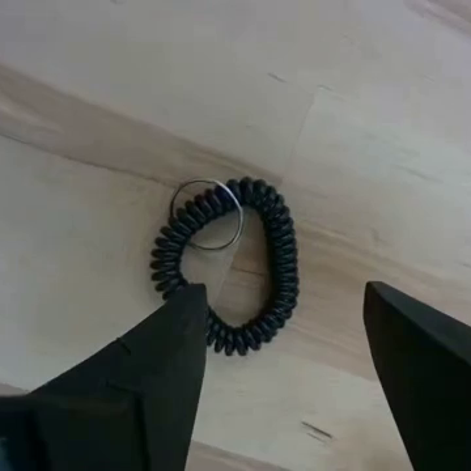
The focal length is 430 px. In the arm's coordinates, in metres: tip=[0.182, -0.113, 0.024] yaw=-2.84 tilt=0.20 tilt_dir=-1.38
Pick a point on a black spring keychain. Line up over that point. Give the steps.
Black spring keychain: at (228, 266)
Going straight down, the gripper lands at: (284, 272)
Gap right in the image ~ -0.020 m
Gap up in the image ~ 0.001 m
Image right, in the arm's axes = (cos(yaw), sin(yaw)) = (cos(-2.84), sin(-2.84)) = (-0.955, -0.297)
Image up, in the arm's axes = (-sin(yaw), cos(yaw)) = (0.297, -0.955)
Move = gap right * image right + gap up * image up = -0.020 * (-0.955, -0.297) + 0.001 * (0.297, -0.955) = (0.019, 0.005) m
Target = tip + move = (0.182, -0.113) + (0.019, 0.005) = (0.201, -0.108) m
Length of the move = sqrt(0.019**2 + 0.005**2) = 0.01965 m
Lined up before moving (within 0.02 m)? 0.01965 < 0.02, so yes
